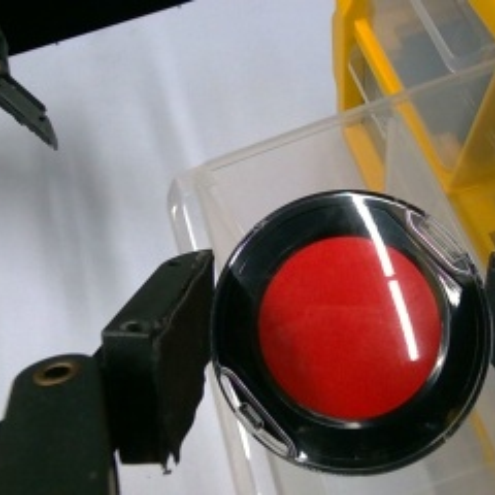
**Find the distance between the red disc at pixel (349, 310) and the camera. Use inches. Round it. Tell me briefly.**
Roughly 4 in from the viewpoint.

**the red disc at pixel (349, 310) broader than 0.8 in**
yes

